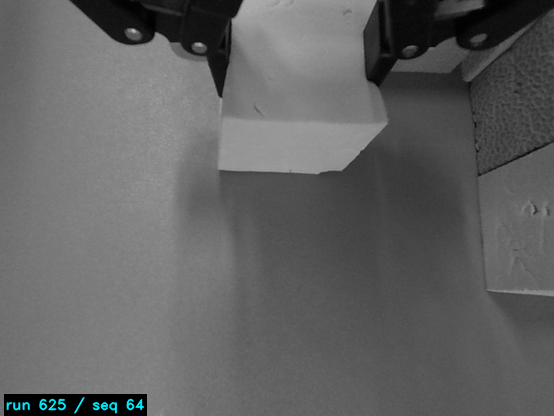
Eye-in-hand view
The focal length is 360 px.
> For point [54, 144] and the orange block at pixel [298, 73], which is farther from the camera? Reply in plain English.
Point [54, 144], I'd say.
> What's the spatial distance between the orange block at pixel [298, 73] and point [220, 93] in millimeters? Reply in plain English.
Roughly 40 mm.
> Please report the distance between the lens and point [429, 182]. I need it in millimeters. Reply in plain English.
The depth is 190 mm.
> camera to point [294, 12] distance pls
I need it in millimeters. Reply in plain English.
Roughly 135 mm from the viewpoint.
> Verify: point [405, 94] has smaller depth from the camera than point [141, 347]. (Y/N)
N.
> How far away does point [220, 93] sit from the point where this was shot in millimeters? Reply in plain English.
154 mm.
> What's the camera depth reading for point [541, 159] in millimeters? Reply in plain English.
I'd estimate 152 mm.
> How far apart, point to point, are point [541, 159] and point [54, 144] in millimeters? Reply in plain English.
About 222 mm, straight-line.
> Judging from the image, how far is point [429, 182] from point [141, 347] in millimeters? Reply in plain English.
Estimated: 162 mm.
